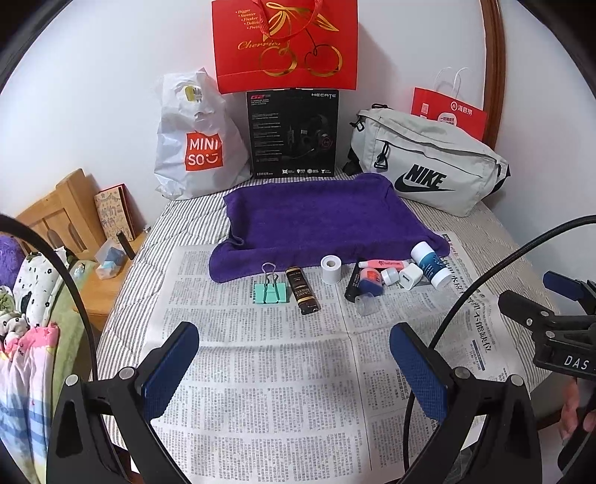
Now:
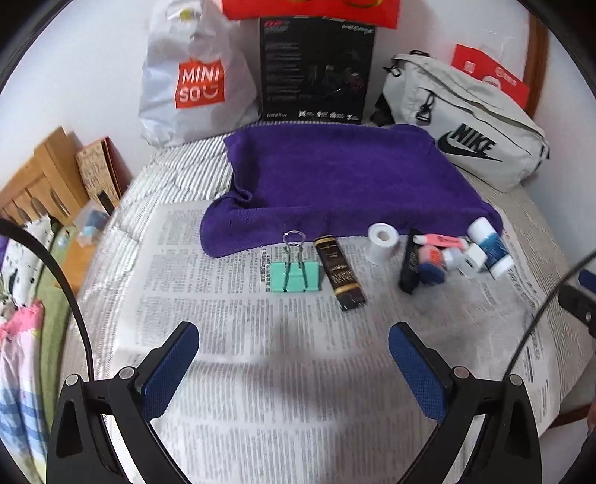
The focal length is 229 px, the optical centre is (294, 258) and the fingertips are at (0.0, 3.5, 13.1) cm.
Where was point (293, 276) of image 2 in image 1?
[269, 292]
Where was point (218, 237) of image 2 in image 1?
[221, 270]
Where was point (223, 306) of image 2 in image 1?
[224, 313]
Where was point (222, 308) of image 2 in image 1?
[224, 314]
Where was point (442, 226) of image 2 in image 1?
[388, 253]
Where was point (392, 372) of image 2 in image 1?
[334, 351]
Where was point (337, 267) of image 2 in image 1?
[299, 286]
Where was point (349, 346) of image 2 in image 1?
[305, 335]
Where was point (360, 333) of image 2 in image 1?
[314, 328]
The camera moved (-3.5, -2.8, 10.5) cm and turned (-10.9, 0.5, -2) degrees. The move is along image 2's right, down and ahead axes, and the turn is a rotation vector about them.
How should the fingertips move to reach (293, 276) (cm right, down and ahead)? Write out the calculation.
Same point in image 1: (269, 292)
Lens distortion: too large to triangulate
Depth ~ 19.8 cm
Right of the camera = (x - centre x) * depth / focal length = (293 - 294) * 19.8 / 229 = -0.1 cm
Down from the camera = (y - centre y) * depth / focal length = (276 - 258) * 19.8 / 229 = 1.6 cm
Offset = (right, down, depth) - fingertips = (-0.1, 1.6, 19.8) - (0.0, 3.5, 13.1) = (-0.1, -1.9, 6.7) cm
Is that point where the fingertips would close? no
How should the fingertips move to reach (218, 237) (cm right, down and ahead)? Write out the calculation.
Same point in image 1: (221, 270)
Lens distortion: small
Without the rotation = (221, 270) rotated by (10.9, -0.5, 2) degrees = (218, 224)
Disparity in y = 224 - 237 = -13 px
Pixels from centre = 224 - 258 = -34 px
Depth = (focal length * move down - pixels from centre * move ahead) / disparity = (229 * (-2.8) - (-34) * 10.5) / (-13) = (-641.2 - (-357)) / (-13) = -284.2 / (-13) = 21.9 cm
Right of the camera ~ -7.5 cm
Down from the camera ~ -2.1 cm
Offset = (right, down, depth) - fingertips = (-7.5, -2.1, 21.9) - (0.0, 3.5, 13.1) = (-7.5, -5.6, 8.8) cm
Is that point where the fingertips would close? no
